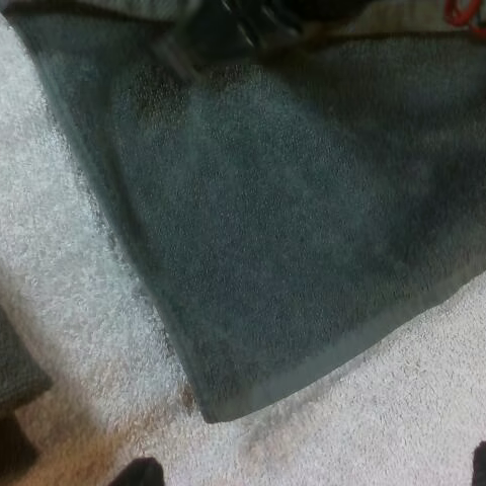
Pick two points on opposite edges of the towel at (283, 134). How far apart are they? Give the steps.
Actual size ≈ 23.1 cm
Edges: (109, 222), (475, 39)
Apparent size = sqrt((475 - 109)^2 + (222 - 39)^2) = 409 px
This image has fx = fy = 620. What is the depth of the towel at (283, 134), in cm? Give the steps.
Distance from the camera = focal length * actual size / apparent size = 620 * 23.1 / 409 = 35.0 cm
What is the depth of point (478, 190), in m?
0.352
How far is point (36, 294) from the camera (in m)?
0.296
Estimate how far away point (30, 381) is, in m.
0.235
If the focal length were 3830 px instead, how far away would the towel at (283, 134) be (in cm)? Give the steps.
Distance from the camera = focal length * actual size / apparent size = 3830 * 23.1 / 409 = 216.3 cm
